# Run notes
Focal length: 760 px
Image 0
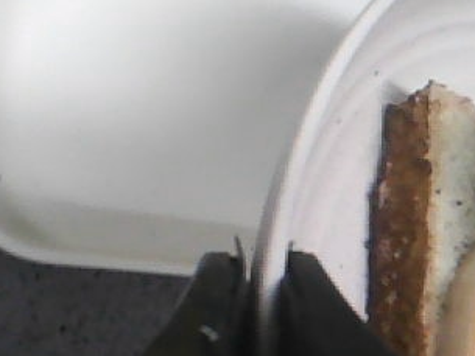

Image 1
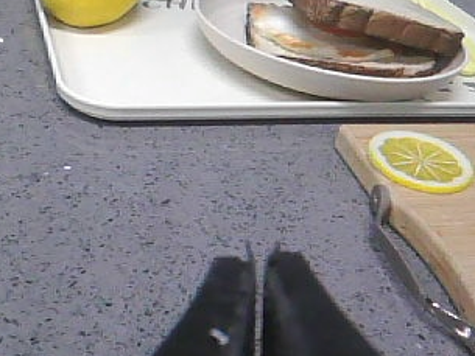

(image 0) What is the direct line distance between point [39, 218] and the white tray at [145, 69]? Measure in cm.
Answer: 6.4 cm
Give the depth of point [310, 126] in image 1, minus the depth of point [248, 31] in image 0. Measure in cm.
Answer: 19.1 cm
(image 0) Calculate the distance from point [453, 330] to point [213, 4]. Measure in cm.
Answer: 15.6 cm
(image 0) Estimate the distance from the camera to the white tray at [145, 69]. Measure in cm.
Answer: 25.3 cm
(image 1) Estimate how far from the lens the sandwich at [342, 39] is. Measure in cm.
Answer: 51.1 cm
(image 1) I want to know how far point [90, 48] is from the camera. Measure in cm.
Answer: 50.8 cm
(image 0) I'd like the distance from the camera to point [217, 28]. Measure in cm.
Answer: 27.3 cm
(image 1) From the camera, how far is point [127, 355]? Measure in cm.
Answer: 29.0 cm
